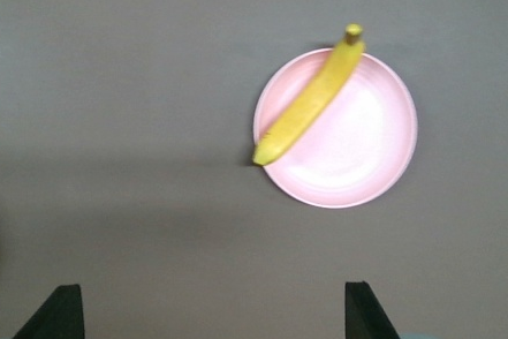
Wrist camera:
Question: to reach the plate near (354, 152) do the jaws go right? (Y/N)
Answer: Y

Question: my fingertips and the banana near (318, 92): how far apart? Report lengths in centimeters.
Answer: Distance from the claw tips to the banana near (318, 92) is estimated at 38.5 cm.

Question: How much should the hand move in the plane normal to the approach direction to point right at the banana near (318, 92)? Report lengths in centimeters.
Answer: To center the banana near (318, 92) on the tool axis, the gripper moves 10.2 cm to the right and 6.0 cm up.

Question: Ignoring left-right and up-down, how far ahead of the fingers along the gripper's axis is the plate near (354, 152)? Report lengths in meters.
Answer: The fingertips would draw level with the plate near (354, 152) after a forward move of 0.402 m.

